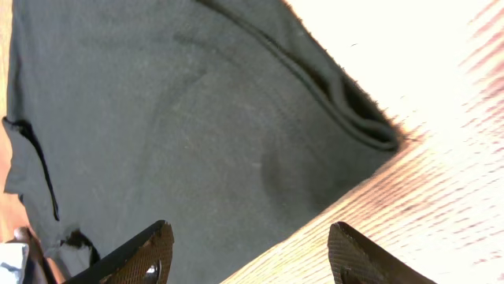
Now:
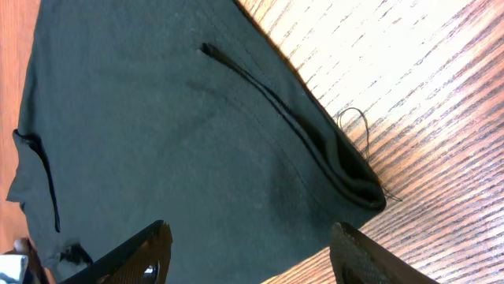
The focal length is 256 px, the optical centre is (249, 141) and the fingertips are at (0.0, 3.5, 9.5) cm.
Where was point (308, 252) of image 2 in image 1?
[314, 211]
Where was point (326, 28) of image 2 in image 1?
out of view
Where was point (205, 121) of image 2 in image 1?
[197, 79]
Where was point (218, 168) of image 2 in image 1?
[213, 130]
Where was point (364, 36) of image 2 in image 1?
out of view
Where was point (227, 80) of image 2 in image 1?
[217, 27]
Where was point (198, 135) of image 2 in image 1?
[190, 96]
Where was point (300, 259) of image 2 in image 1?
[306, 219]
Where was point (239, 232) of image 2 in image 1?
[238, 198]
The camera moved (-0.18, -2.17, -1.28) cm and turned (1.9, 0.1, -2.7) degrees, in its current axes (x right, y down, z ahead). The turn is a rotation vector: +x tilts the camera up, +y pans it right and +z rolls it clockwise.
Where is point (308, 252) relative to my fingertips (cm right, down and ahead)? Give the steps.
In image 1: (314, 211)
Lens distortion: small
Without the rotation = (314, 211) rotated by (-1.9, -0.1, 2.7) degrees = (311, 223)
Parallax in y = 223 - 252 = -29 px
Pixels from centre = 223 - 141 = 82 px
Depth = (focal length × move down - pixels from centre × move ahead) / parallax = (256 × (-2.17) - 82 × (-1.28)) / (-29) = (-555.52 - (-104.96)) / (-29) = -450.56 / (-29) = 15.5 cm
Right of the camera = (x - centre x) × depth / focal length = (308 - 249) × 15.5 / 256 = 3.6 cm
Down from the camera = (y - centre y) × depth / focal length = (252 - 141) × 15.5 / 256 = 6.7 cm
From the fingertips = (right, down, depth) - fingertips = (3.6, 6.7, 15.5) - (0.0, 3.5, 9.5) = (3.6, 3.2, 6.0) cm
Is that point where the fingertips would close? no
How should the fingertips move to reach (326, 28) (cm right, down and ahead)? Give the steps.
In image 1: out of view, so can't triangulate
Estimated depth ≈ 12.0 cm
Right of the camera = (x - centre x) × depth / focal length = (326 - 249) × 12.0 / 256 = 3.6 cm
Down from the camera = (y - centre y) × depth / focal length = (28 - 141) × 12.0 / 256 = -5.3 cm
From the fingertips = (right, down, depth) - fingertips = (3.6, -5.3, 12.0) - (0.0, 3.5, 9.5) = (3.6, -8.8, 2.5) cm
Is that point where the fingertips would close? no
